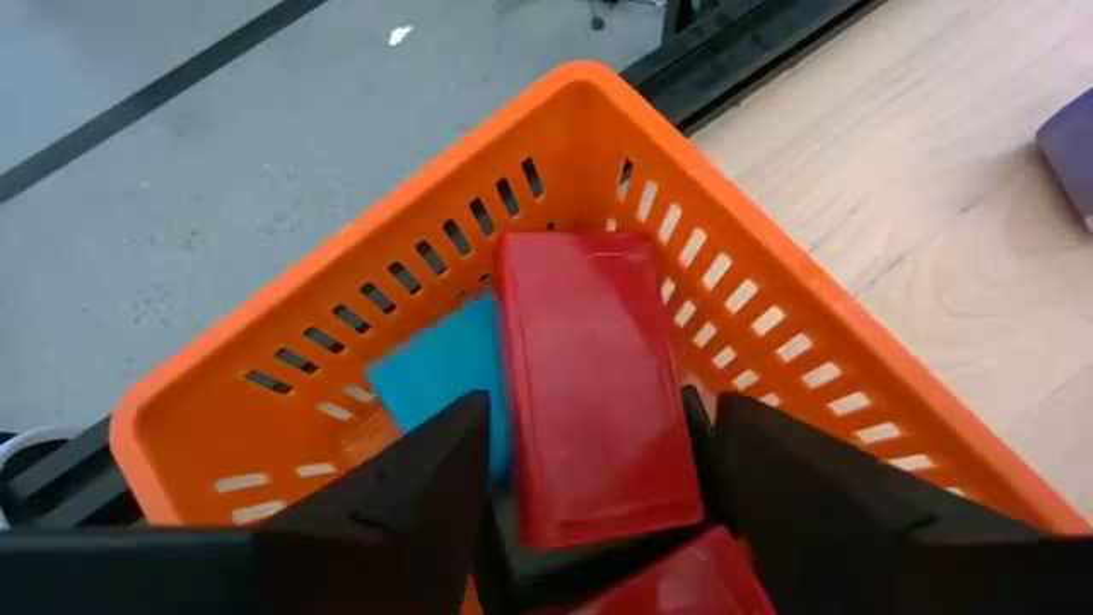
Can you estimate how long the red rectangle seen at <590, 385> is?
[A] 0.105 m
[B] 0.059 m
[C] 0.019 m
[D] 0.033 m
B
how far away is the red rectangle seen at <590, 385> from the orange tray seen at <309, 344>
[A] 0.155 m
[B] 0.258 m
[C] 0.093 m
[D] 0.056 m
D
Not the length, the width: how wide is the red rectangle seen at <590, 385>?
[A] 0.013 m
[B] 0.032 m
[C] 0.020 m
B
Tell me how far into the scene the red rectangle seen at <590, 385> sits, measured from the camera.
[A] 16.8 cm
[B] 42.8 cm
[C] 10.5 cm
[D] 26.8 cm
C
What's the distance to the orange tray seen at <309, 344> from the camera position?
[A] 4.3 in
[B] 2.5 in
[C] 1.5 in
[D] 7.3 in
A
